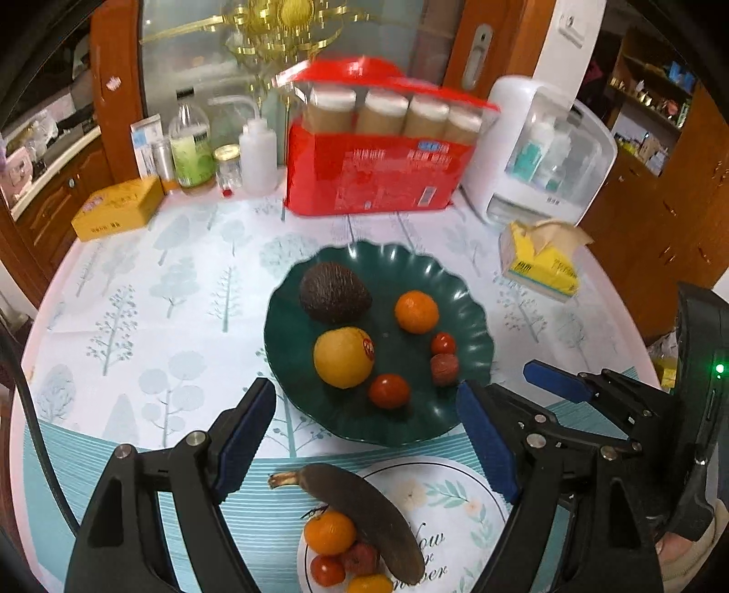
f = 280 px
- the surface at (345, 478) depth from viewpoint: 0.185m
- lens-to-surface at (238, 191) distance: 0.423m
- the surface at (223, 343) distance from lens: 0.263m
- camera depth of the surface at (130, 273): 0.290m
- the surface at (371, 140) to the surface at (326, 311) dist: 0.218m
